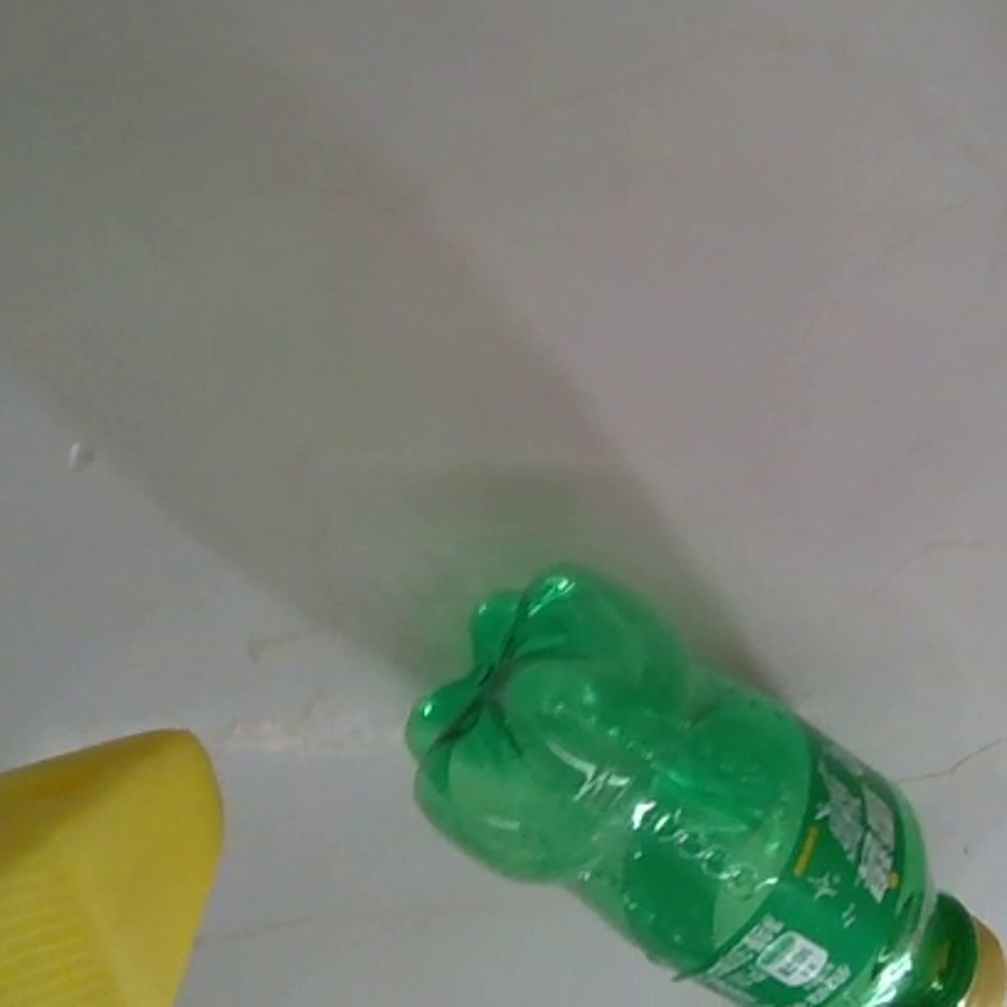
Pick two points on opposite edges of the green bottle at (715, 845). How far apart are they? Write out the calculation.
Physical span ≈ 5.7 cm
Endpoints: (646, 954), (798, 717)
Span in pixels = √((798 - 646)² + (954 - 717)²) = 282 px
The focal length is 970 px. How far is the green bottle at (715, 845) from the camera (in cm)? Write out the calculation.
Depth = focal length · physical span / span in pixels = 970 · 5.7 / 282 = 19.6 cm
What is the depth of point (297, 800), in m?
0.220
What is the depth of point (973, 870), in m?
0.284
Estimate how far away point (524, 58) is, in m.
0.221
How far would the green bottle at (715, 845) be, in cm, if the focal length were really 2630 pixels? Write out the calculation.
Depth = focal length · physical span / span in pixels = 2630 · 5.7 / 282 = 53.2 cm
